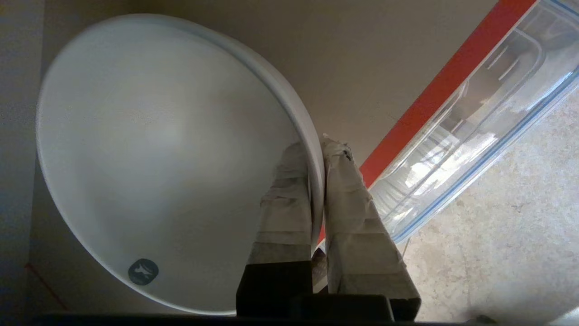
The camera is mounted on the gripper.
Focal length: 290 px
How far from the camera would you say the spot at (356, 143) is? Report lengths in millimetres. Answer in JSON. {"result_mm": 142}
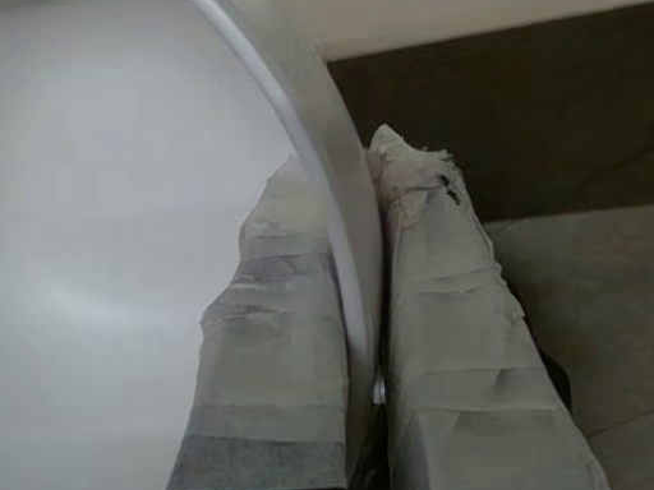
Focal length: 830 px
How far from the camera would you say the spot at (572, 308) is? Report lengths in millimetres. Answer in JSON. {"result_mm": 1141}
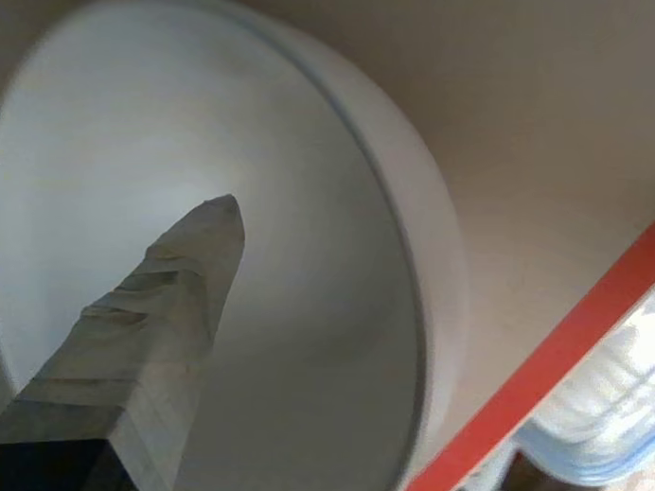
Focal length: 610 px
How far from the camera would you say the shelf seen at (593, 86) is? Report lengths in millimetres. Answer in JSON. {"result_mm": 127}
